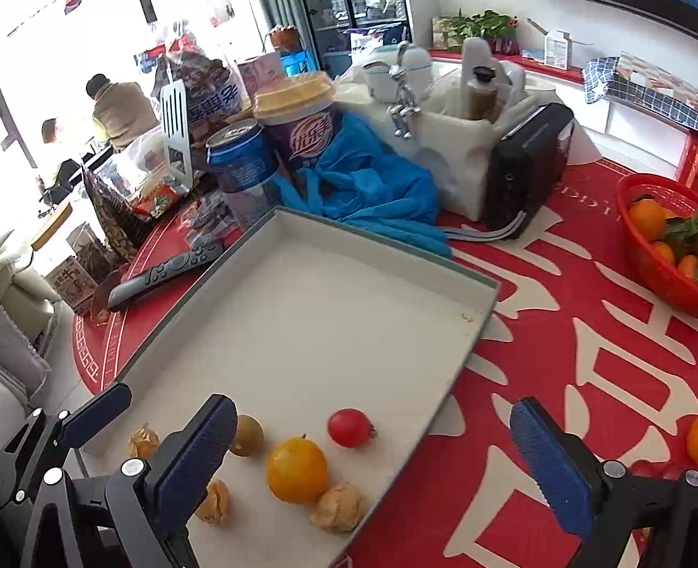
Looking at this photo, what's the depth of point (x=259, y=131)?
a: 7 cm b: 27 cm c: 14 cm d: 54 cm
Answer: b
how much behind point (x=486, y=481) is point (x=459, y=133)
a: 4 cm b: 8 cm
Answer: b
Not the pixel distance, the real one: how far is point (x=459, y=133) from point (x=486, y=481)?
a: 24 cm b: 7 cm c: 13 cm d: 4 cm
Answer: a
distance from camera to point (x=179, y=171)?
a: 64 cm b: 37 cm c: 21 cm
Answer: b
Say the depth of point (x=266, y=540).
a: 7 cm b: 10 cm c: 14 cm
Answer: c
